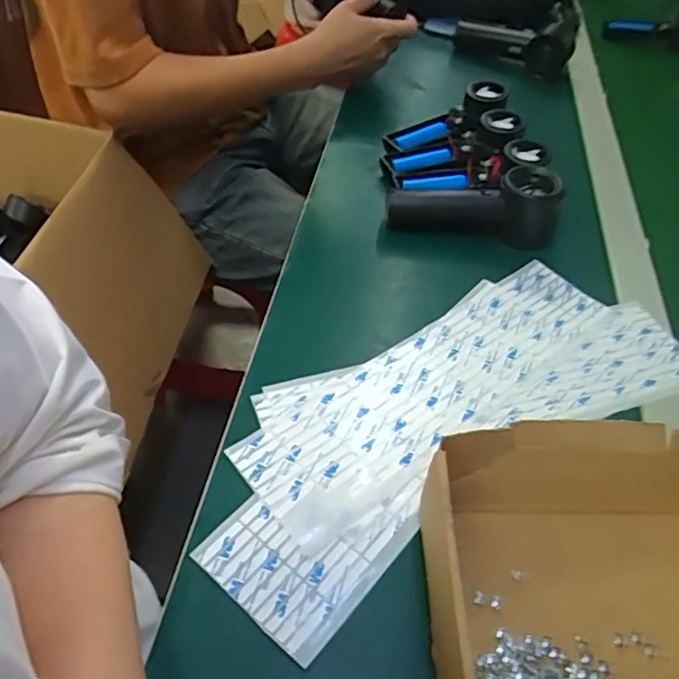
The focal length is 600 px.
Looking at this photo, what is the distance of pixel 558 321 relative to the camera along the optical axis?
520 millimetres

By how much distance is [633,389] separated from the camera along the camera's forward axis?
472 mm

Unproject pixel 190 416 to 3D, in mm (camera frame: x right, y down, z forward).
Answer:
(-310, 160, 1254)

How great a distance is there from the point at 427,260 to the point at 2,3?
937mm

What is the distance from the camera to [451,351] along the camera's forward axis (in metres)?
0.484

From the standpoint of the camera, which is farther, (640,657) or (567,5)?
(567,5)

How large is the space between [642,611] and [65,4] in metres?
0.764

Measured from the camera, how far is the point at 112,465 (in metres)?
0.353

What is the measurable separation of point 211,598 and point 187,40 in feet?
2.064

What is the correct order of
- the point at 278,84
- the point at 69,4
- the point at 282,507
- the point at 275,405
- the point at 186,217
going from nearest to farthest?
the point at 282,507 < the point at 275,405 < the point at 69,4 < the point at 278,84 < the point at 186,217

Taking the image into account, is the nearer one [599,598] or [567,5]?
[599,598]

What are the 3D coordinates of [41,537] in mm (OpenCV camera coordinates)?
(-150, 100, 303)

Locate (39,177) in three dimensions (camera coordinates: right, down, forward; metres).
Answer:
(-0.423, -0.229, 0.849)

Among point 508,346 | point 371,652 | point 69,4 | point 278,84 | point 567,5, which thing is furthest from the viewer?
point 567,5

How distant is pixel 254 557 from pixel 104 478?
0.100m

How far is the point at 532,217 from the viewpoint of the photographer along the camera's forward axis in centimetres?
56.3

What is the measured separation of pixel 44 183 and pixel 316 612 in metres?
0.749

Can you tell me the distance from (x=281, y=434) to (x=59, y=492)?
0.147 meters

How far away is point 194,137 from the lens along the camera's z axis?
0.914 metres

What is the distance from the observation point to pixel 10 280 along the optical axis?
34.9 centimetres

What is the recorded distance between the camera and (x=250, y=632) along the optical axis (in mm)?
334

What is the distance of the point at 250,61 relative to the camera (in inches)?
28.96

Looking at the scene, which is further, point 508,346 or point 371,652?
point 508,346
